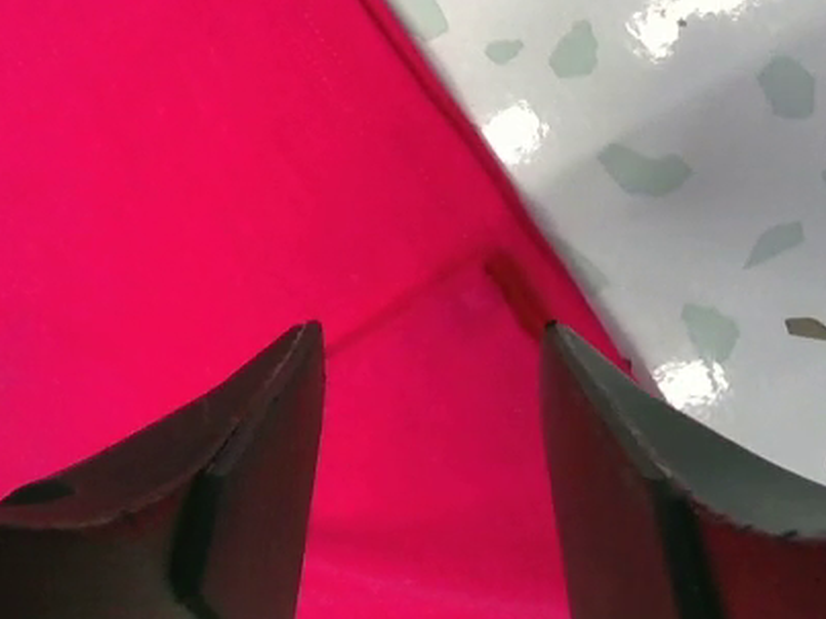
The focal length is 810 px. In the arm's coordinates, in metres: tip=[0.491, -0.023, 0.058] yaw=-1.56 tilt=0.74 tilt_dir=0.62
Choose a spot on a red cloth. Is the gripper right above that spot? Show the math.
Red cloth: at (107, 126)
Where the gripper would land: (519, 275)
Offset right in the picture ≈ -0.126 m
Offset up in the picture ≈ 0.027 m
Picture right, in the arm's axes = (cos(yaw), sin(yaw)) = (cos(-1.56), sin(-1.56)) = (0.011, -1.000)
Picture up, in the arm's axes = (-sin(yaw), cos(yaw)) = (1.000, 0.011)
Move = offset right * picture right + offset up * picture up = -0.126 * (0.011, -1.000) + 0.027 * (1.000, 0.011) = (0.026, 0.126) m
Target = tip + move = (0.491, -0.023) + (0.026, 0.126) = (0.517, 0.103) m
Length of the move = sqrt(0.026^2 + 0.126^2) = 0.129 m
Lined up (within 0.02 m)? 0.129 >= 0.02, so no
